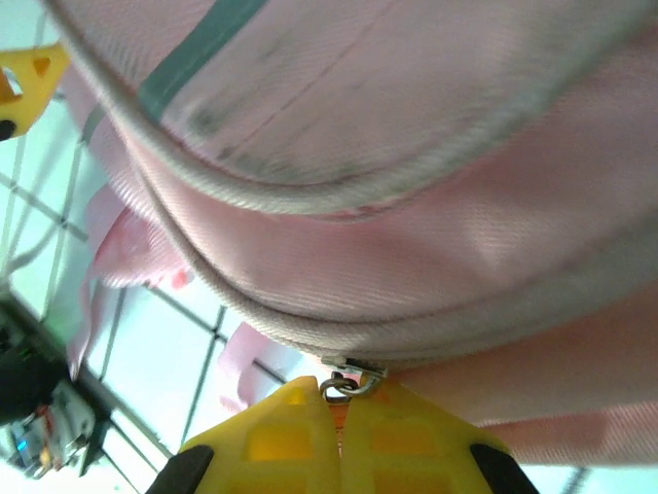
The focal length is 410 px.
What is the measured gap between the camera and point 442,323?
0.074m

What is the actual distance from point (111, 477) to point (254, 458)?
1.108 feet

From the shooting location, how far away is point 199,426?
273mm

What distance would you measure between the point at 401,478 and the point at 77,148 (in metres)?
0.377

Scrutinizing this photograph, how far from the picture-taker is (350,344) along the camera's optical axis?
77mm

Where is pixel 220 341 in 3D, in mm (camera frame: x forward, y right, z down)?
(258, -69, 57)

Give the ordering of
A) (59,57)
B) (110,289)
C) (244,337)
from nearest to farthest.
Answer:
(59,57), (244,337), (110,289)

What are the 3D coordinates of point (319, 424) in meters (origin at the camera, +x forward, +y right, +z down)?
(0.069, -0.002, 0.030)

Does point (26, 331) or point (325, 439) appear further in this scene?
point (26, 331)

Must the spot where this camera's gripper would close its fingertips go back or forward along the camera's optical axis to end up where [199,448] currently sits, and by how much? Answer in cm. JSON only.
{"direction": "back", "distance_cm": 3.0}

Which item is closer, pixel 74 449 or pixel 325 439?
pixel 325 439

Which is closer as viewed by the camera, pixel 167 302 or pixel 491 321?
pixel 491 321

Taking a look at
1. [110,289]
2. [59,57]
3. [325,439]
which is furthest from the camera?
[110,289]

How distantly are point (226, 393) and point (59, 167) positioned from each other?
0.258 meters

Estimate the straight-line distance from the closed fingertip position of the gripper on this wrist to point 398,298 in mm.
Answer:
33

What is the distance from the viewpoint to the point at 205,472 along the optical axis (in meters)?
0.057

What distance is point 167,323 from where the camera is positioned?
28.5cm

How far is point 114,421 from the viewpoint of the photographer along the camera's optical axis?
32.2cm

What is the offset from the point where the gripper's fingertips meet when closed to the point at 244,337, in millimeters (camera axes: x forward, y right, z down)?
(152, -53, 17)

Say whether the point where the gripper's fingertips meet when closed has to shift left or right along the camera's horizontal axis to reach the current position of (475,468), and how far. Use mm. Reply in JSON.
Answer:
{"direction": "right", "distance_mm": 18}

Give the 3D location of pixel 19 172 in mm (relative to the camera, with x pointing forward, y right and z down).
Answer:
(392, -302, -77)

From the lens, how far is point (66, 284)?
0.353m

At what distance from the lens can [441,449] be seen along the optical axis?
0.062 meters

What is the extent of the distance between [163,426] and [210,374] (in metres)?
0.066

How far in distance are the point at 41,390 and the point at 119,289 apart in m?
0.132

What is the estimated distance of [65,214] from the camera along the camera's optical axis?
1.150 ft

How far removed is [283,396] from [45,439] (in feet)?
1.293
